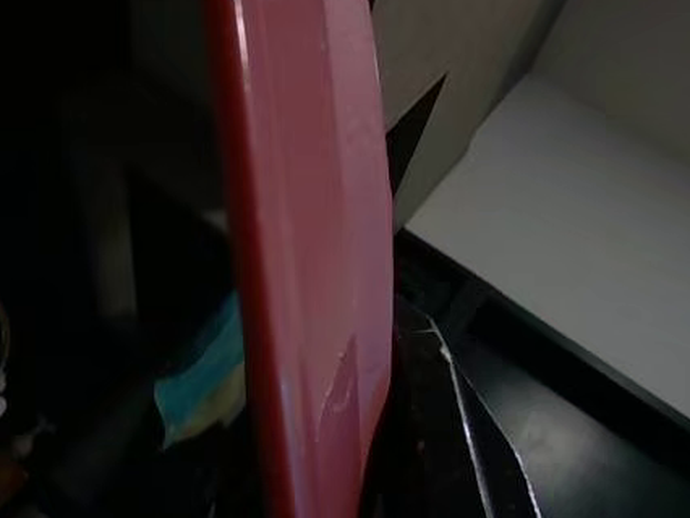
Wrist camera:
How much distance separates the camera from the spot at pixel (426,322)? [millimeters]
85 millimetres

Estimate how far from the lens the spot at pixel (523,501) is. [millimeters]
65 millimetres

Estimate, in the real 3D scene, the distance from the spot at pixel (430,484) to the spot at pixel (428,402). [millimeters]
9 millimetres

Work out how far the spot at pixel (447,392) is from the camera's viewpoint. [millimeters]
74 millimetres

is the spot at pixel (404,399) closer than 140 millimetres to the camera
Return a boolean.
true

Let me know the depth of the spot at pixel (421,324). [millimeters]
84 millimetres

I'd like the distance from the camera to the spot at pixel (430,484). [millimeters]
66 millimetres

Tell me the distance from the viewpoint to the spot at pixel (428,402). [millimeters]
73 millimetres

